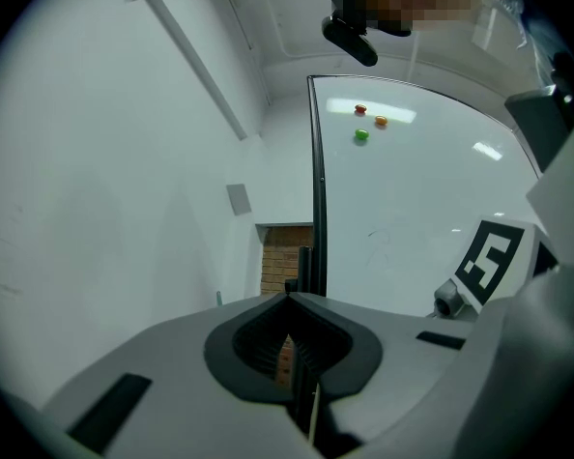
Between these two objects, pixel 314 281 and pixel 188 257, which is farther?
pixel 188 257

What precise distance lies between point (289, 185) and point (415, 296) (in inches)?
40.00

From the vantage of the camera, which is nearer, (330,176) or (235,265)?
(330,176)

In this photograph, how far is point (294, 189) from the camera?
1.044 metres

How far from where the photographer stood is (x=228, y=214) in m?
0.952

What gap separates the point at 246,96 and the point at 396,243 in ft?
5.023

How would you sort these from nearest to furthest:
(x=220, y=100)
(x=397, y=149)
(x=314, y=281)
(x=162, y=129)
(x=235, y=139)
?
(x=314, y=281) < (x=397, y=149) < (x=162, y=129) < (x=220, y=100) < (x=235, y=139)

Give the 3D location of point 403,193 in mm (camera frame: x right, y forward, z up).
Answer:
(191, 198, 57)

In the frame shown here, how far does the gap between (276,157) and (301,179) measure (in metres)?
0.330

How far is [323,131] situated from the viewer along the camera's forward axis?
10.21 inches

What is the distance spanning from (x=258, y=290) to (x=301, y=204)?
0.700m

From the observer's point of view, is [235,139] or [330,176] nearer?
[330,176]

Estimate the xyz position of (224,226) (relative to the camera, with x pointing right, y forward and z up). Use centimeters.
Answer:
(-41.0, 91.6, 1.7)

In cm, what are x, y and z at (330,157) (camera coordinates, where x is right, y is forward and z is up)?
(7.9, 23.9, 12.8)

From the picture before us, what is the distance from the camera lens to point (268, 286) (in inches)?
40.52

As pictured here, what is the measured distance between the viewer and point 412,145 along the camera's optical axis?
0.707 feet

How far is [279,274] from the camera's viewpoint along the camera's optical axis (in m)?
1.035

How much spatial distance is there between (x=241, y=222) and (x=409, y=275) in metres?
0.969

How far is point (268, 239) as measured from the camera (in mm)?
1114

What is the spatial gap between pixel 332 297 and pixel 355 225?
10.5cm

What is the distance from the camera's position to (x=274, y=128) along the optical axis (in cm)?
127.8

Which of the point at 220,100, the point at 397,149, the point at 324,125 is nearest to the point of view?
the point at 397,149

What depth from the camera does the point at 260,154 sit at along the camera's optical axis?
109.8 centimetres
